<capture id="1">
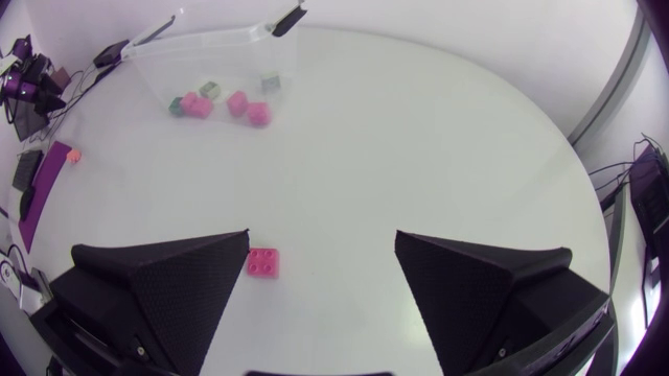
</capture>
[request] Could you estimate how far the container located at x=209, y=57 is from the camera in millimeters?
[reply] I'd estimate 242 millimeters.
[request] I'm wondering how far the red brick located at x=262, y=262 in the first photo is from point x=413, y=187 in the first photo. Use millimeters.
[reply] Estimated: 215 millimeters.
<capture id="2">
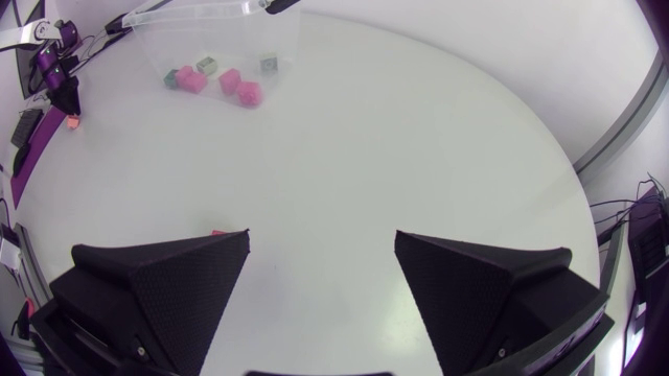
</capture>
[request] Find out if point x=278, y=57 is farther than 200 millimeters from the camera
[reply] yes
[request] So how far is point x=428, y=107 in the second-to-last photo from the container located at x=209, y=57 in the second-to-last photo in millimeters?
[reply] About 369 millimeters.
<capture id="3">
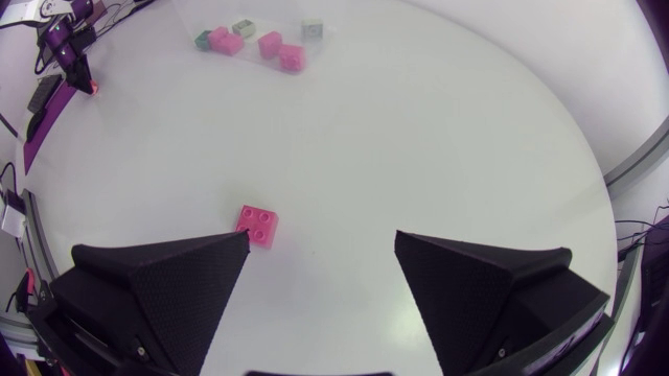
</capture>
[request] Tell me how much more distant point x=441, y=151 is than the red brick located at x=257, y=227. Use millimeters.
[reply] Just about 64 millimeters.
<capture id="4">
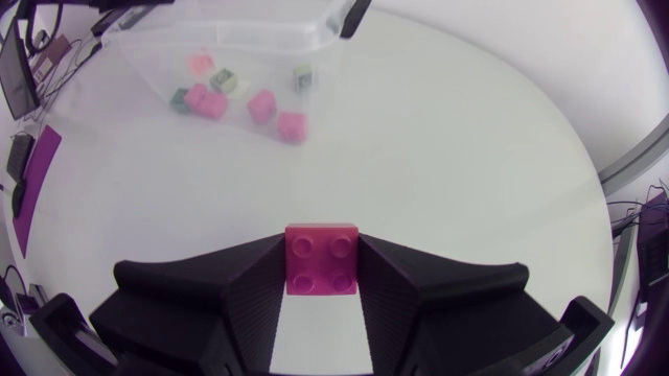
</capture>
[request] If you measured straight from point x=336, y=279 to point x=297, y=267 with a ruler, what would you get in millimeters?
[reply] Around 17 millimeters, point to point.
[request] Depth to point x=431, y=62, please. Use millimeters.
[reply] 373 millimeters or so.
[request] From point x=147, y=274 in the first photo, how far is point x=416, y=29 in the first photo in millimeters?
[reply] About 705 millimeters.
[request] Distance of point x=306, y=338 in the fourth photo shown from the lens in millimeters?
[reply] Around 199 millimeters.
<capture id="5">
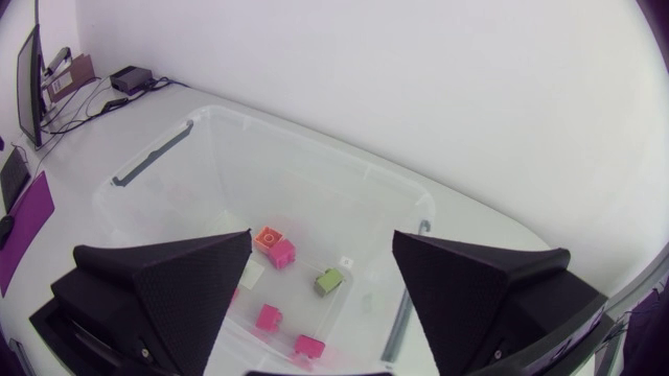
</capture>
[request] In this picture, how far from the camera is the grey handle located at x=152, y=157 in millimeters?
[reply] Roughly 208 millimeters.
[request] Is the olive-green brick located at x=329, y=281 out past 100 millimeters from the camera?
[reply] yes
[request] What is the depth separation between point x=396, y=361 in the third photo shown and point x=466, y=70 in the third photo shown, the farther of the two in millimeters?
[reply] Estimated 180 millimeters.
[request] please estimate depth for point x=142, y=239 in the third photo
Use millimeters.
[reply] 202 millimeters.
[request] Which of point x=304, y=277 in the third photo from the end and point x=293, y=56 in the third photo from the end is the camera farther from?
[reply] That's point x=293, y=56 in the third photo from the end.
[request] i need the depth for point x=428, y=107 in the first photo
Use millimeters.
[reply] The camera is 399 millimeters from point x=428, y=107 in the first photo.
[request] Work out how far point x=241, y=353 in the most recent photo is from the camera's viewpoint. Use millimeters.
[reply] 217 millimeters.
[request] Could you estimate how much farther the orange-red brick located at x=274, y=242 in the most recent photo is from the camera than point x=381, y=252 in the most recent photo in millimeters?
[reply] I'd say 65 millimeters.
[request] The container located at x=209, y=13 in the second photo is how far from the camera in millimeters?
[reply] Depth: 186 millimeters.
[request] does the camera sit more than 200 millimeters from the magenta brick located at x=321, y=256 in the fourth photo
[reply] no
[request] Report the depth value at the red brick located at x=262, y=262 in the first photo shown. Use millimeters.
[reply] Close to 237 millimeters.
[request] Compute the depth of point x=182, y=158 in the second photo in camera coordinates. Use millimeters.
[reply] Estimated at 292 millimeters.
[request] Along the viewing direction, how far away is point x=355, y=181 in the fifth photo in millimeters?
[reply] 226 millimeters or so.
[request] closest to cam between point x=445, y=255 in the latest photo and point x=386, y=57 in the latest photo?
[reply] Going with point x=445, y=255 in the latest photo.
